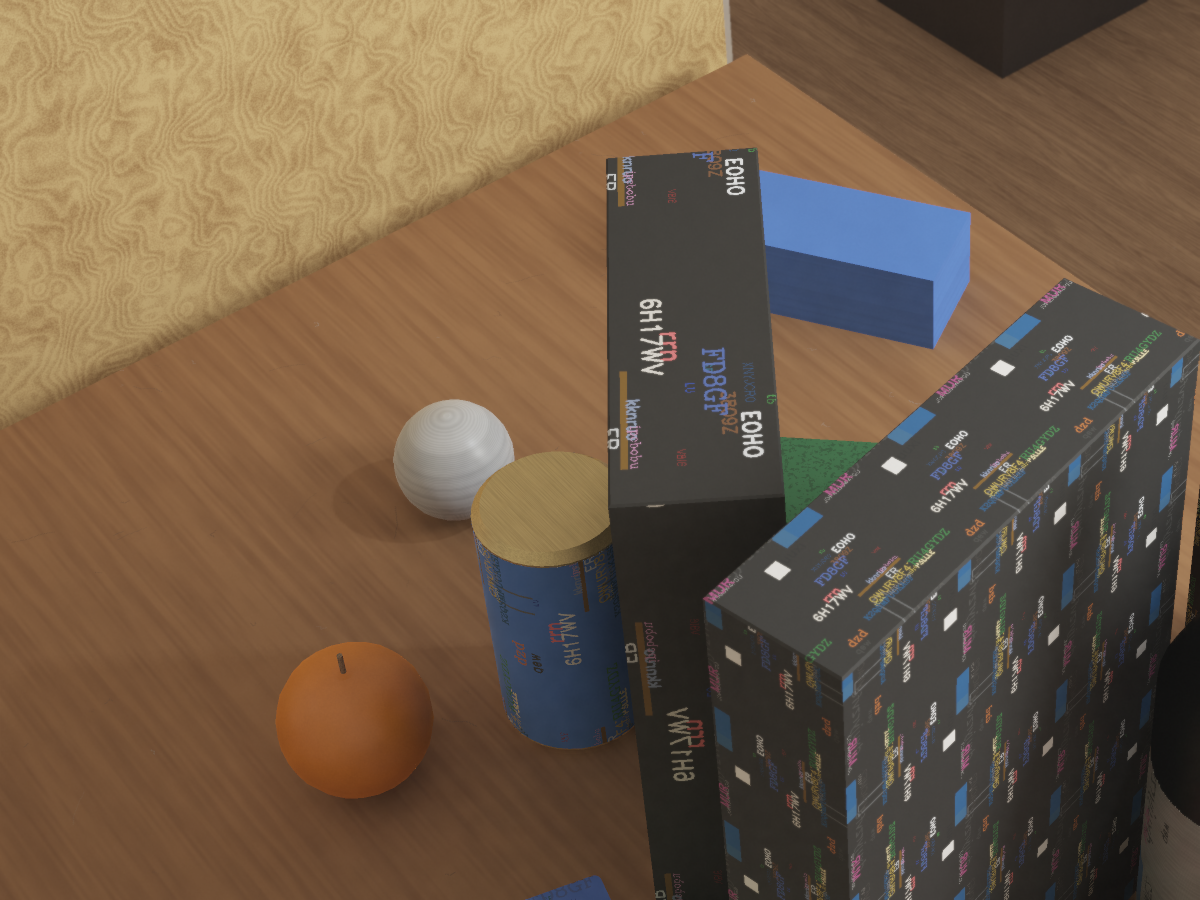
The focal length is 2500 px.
The depth of the block at 863,259 is forty-eight inches.
The distance between the lens and the box at 686,465 is thirty-two inches.
The estimated depth of the can at 554,599 from the camera is forty inches.
The estimated depth of the ball at 449,456 from the camera is forty-five inches.
From the lens, the surface at 704,121 is about fifty-five inches away.
As the crow flies, the block at 863,259 to the surface at 220,775 is sixteen inches.
The z-distance from the camera to the surface at 59,177 is forty-nine inches.
The surface at 797,458 sits forty-six inches from the camera.
